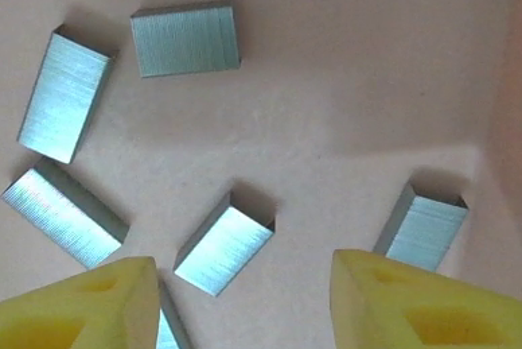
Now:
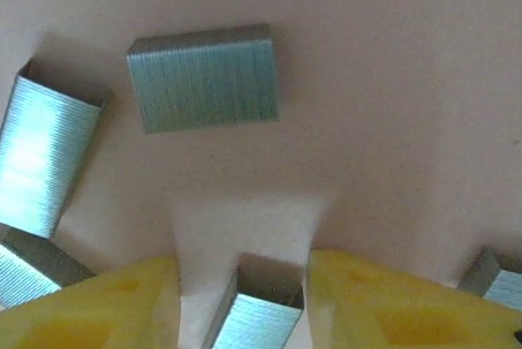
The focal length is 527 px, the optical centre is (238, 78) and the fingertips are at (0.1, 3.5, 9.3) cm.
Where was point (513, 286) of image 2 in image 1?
[427, 210]
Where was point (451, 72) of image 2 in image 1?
[368, 37]
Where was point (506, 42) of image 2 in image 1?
[406, 15]
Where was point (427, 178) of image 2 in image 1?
[358, 120]
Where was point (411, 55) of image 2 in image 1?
[337, 24]
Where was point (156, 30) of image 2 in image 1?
[152, 1]
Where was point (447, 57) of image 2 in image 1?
[364, 25]
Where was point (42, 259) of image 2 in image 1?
[63, 182]
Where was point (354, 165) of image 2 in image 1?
[301, 108]
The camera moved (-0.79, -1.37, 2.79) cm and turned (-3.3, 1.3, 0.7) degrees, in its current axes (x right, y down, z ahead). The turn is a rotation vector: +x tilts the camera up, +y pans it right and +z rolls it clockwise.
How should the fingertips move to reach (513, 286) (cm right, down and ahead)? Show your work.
Match in image 1: (427, 210)
Lens distortion: small
Without the rotation = (427, 210) rotated by (3.3, -1.3, -0.7) degrees = (413, 175)
Shift in y = 175 − 286 = -111 px
Pixels from centre = 175 − 78 = 97 px
Depth = (focal length × move down − pixels from centre × move ahead) ÷ shift = (527 × (-1.37) − 97 × 2.79) ÷ (-111) = (-721.99 − 270.63) ÷ (-111) = -992.62 ÷ (-111) = 8.9 cm
Right of the camera = (x − centre x) × depth ÷ focal length = (513 − 238) × 8.9 ÷ 527 = 4.6 cm
Down from the camera = (y − centre y) × depth ÷ focal length = (286 − 78) × 8.9 ÷ 527 = 3.5 cm
From the fingertips = (right, down, depth) − fingertips = (4.6, 3.5, 8.9) − (0.1, 3.5, 9.3) = (4.5, 0.0, -0.4) cm
If I closed now, would that point be between the fingertips? maybe
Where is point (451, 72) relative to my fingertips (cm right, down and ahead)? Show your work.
Match in image 1: (368, 37)
Lens distortion: small
Without the rotation = (368, 37) rotated by (3.3, -1.3, -0.7) degrees = (355, 5)
Shift in x = 355 − 451 = -96 px
Pixels from centre = 355 − 238 = 117 px
Depth = (focal length × move right − pixels from centre × move ahead) ÷ shift = (527 × (-0.79) − 117 × 2.79) ÷ (-96) = (-416.33 − 326.43) ÷ (-96) = -742.76 ÷ (-96) = 7.7 cm
Right of the camera = (x − centre x) × depth ÷ focal length = (451 − 238) × 7.7 ÷ 527 = 3.1 cm
Down from the camera = (y − centre y) × depth ÷ focal length = (72 − 78) × 7.7 ÷ 527 = -0.1 cm
From the fingertips = (right, down, depth) − fingertips = (3.1, -0.1, 7.7) − (0.1, 3.5, 9.3) = (3.0, -3.6, -1.6) cm
If I closed now, would that point be between the fingertips? no
